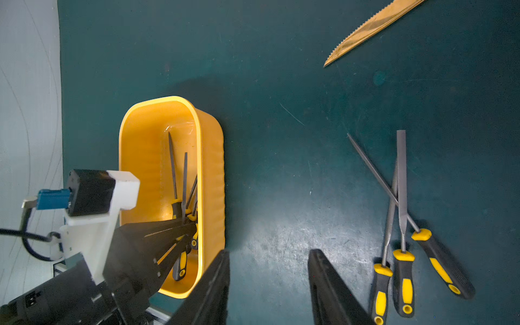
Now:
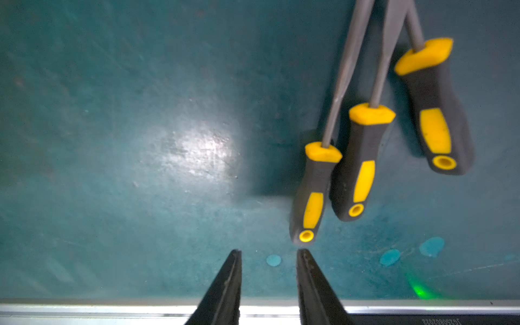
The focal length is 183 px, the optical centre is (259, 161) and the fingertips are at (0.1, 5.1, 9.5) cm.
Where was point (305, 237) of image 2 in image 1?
[378, 322]
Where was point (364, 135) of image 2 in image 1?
[401, 265]
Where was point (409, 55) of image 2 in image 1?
[414, 234]
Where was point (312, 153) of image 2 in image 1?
[376, 268]
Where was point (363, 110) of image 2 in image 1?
[398, 253]
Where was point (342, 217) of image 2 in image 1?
[399, 312]
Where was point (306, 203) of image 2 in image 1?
[376, 297]
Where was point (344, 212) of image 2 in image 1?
[400, 309]
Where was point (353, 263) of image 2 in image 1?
out of view
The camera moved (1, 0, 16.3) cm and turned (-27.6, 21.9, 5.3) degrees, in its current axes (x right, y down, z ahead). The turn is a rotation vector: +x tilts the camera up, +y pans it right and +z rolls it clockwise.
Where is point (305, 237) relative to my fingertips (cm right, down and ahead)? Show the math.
Same point in image 1: (378, 322)
Lens distortion: small, but non-square pixels can throw off triangulation
Depth by eye ≈ 10.7 cm
Right of the camera ≈ 2.7 cm
Down from the camera ≈ 4.2 cm
Offset = (right, down, depth) − fingertips = (2.7, 4.2, 10.7) − (0.1, 5.1, 9.5) = (2.6, -0.9, 1.2) cm
Would closing now pinch that exact spot? maybe
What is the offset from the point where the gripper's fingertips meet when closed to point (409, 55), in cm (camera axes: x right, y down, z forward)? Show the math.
Same point in image 1: (414, 234)
Lens distortion: small
Corrected for the turn = (414, 234) rotated by (27.6, -21.9, -5.3) degrees = (316, 128)
Parallax in x = 316 − 409 = -93 px
Pixels from centre = 316 − 259 = 57 px
Depth = (focal length × move right − pixels from centre × move ahead) / parallax = (183 × 1 − 57 × 16.3) / (-93) = (183 − 929.1) / (-93) = -746.1 / (-93) = 8.0 cm
Right of the camera ≈ 6.6 cm
Down from the camera ≈ -4.3 cm
Offset = (right, down, depth) − fingertips = (6.6, -4.3, 8.0) − (0.1, 5.1, 9.5) = (6.5, -9.4, -1.5) cm
Would closing now pinch that exact spot? no
